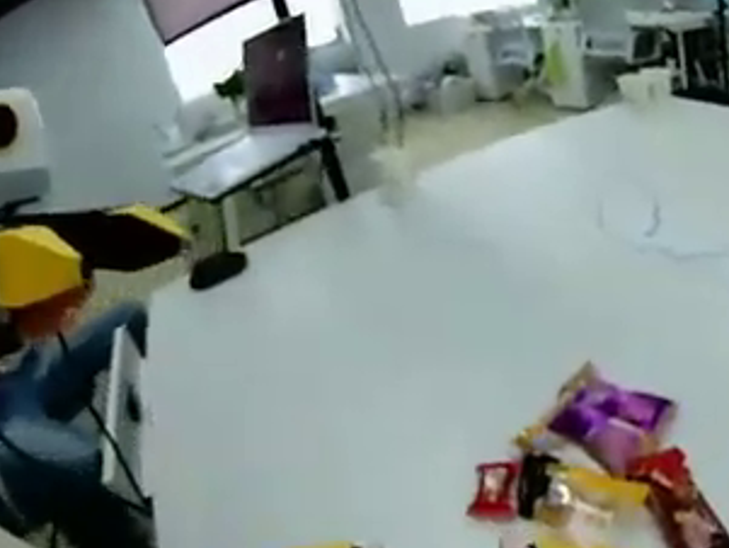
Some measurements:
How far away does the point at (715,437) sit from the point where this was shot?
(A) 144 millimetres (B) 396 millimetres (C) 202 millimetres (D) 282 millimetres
(D) 282 millimetres
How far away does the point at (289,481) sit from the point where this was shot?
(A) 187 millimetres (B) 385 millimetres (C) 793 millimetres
(B) 385 millimetres
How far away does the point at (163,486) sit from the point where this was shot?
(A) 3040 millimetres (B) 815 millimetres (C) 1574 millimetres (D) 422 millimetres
(D) 422 millimetres
